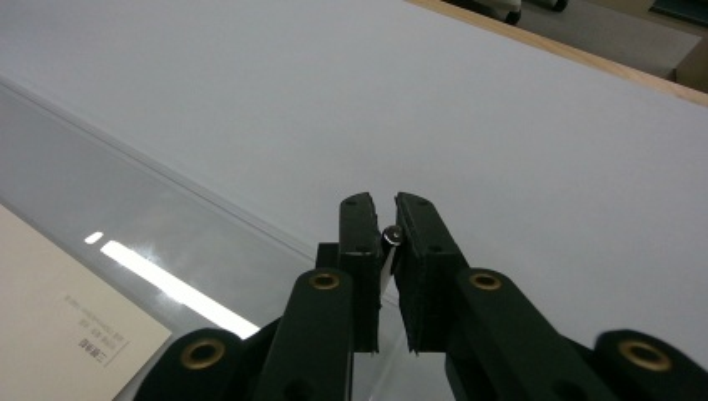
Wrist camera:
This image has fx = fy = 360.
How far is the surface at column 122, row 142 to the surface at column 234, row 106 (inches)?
2.3
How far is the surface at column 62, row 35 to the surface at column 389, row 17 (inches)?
8.8
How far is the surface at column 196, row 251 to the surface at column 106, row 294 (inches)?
1.3
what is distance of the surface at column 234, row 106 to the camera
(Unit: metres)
0.205
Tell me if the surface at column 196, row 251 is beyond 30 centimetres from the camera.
No.
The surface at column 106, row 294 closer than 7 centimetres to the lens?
No.
